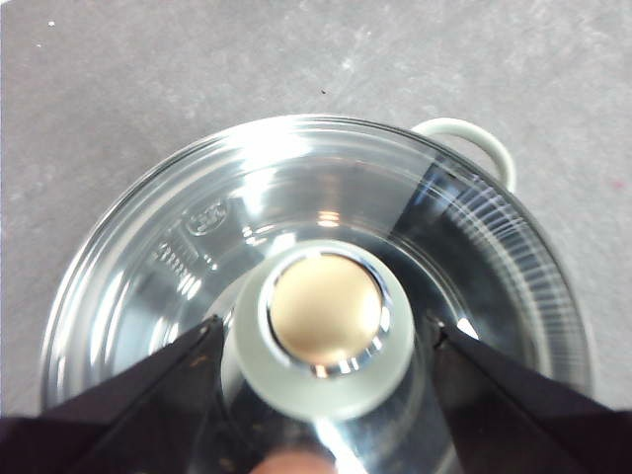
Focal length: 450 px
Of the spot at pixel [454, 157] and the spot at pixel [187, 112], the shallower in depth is the spot at pixel [454, 157].
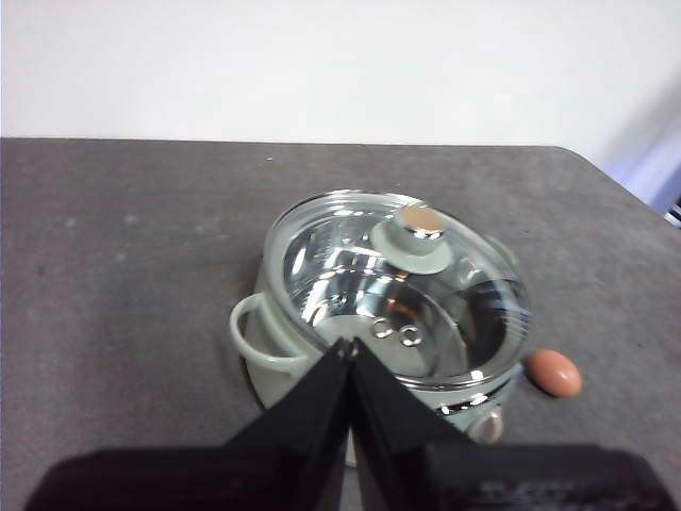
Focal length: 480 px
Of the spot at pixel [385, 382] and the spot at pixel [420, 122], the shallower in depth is the spot at pixel [385, 382].
